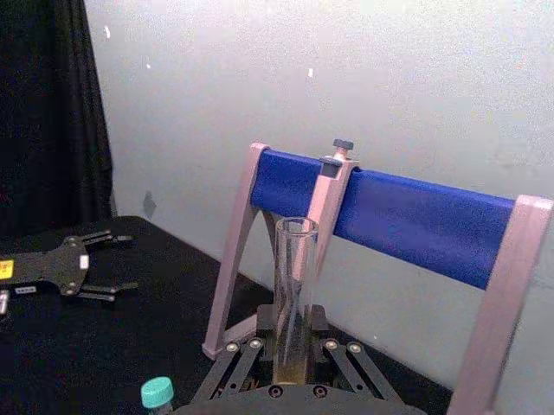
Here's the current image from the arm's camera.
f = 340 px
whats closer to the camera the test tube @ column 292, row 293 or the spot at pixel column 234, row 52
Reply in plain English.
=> It's the test tube @ column 292, row 293.
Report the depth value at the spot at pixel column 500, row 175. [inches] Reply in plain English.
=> About 13.1 inches from the camera.
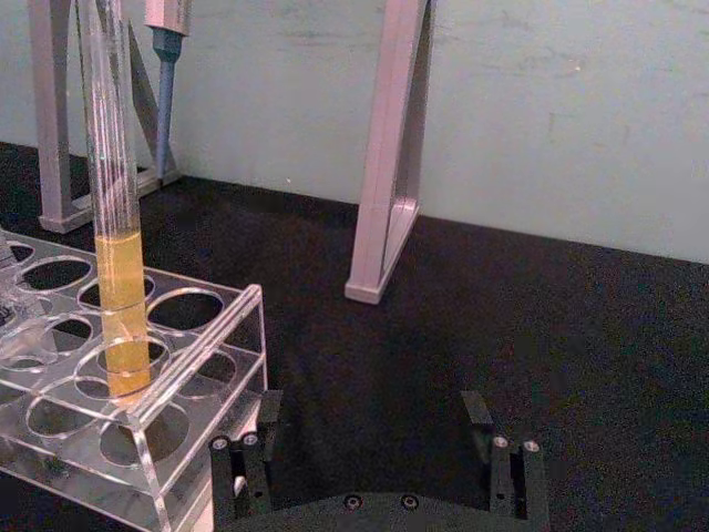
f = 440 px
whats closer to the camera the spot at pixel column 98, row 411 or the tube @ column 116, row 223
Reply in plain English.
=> It's the spot at pixel column 98, row 411.
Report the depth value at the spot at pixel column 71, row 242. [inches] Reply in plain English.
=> About 14.4 inches from the camera.
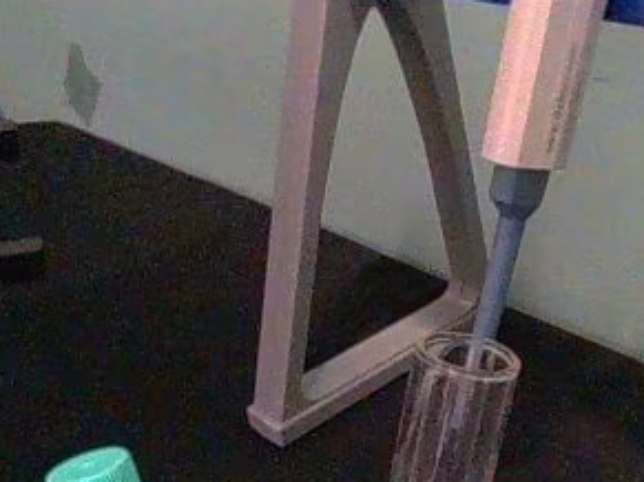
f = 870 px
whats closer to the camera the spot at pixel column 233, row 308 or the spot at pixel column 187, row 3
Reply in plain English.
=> It's the spot at pixel column 233, row 308.
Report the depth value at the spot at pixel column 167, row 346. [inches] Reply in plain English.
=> About 19.6 inches from the camera.
